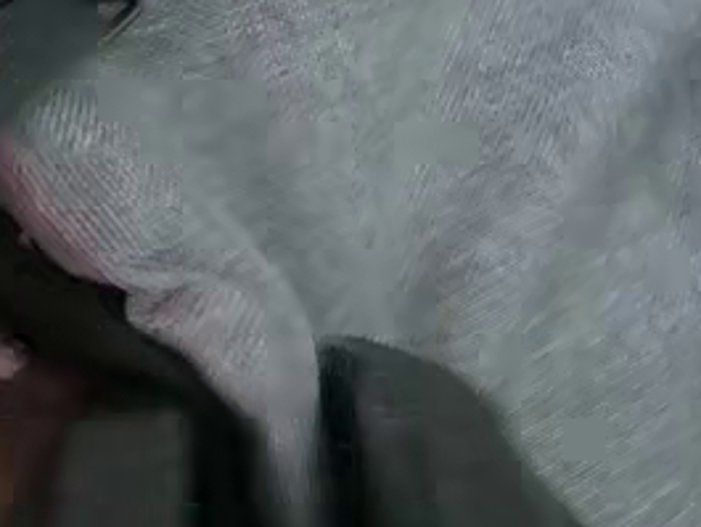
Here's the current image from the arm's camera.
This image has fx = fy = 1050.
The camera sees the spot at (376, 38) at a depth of 11.0 centimetres.
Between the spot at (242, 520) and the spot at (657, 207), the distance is 6.8 centimetres.
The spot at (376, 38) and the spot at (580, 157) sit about 2.8 centimetres from each other.
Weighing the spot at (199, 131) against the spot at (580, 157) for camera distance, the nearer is the spot at (199, 131).
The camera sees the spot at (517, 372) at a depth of 10.6 centimetres.
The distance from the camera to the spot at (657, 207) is 12.5 centimetres.
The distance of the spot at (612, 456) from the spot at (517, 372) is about 1.4 centimetres.
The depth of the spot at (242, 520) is 7.8 centimetres.
